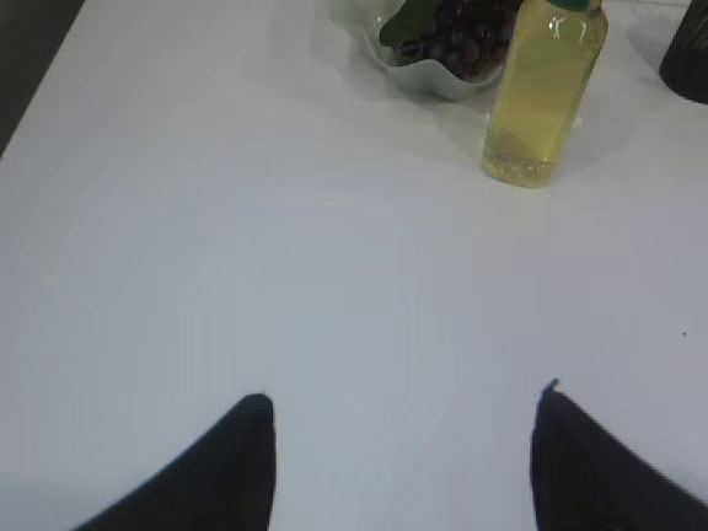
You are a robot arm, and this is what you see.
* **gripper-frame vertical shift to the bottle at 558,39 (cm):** 7.3 up
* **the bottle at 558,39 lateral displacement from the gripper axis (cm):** 10.2 right
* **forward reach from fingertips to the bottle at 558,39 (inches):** 12.7
